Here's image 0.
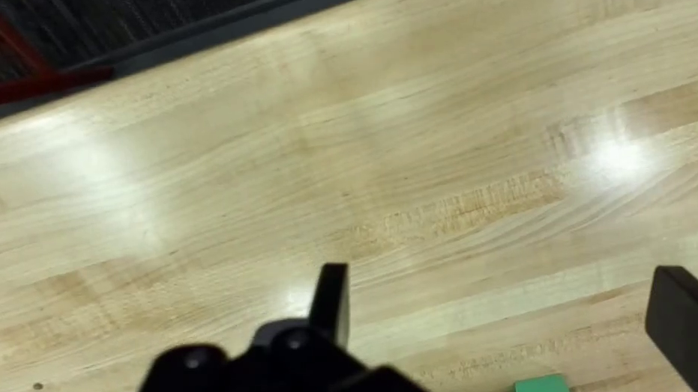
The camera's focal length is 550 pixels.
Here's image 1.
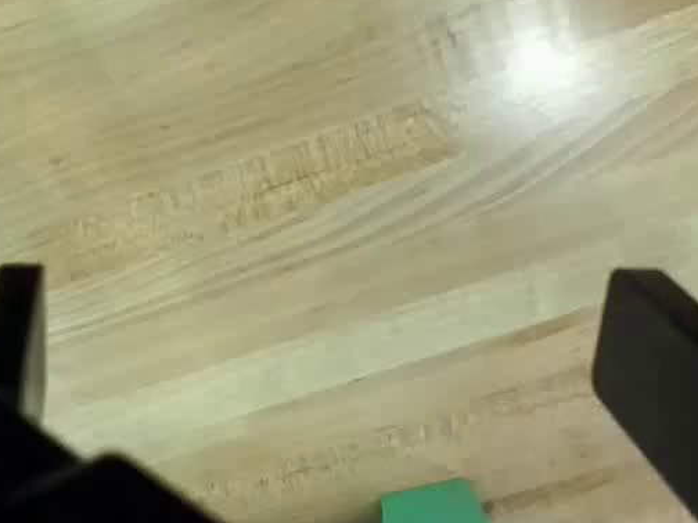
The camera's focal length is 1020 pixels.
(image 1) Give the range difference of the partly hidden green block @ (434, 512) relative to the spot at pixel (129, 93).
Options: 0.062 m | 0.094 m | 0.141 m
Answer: 0.094 m
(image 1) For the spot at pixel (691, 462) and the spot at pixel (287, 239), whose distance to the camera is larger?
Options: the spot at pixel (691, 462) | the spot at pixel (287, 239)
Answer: the spot at pixel (287, 239)
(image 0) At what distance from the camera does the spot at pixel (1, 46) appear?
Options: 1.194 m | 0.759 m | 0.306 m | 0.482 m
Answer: 1.194 m
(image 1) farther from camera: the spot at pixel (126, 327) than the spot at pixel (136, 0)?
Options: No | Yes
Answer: Yes
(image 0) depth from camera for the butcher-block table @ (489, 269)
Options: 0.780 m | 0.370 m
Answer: 0.370 m
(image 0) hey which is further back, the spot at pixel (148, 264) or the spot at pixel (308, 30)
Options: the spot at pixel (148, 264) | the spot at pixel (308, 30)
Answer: the spot at pixel (148, 264)
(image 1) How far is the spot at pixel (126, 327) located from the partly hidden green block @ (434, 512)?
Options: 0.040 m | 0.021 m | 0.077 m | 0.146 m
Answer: 0.146 m
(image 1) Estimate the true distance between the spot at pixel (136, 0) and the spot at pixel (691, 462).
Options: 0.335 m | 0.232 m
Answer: 0.232 m
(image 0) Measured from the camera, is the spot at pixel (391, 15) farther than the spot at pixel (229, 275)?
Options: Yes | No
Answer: No
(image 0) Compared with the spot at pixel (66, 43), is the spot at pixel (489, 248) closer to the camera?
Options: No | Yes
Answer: Yes
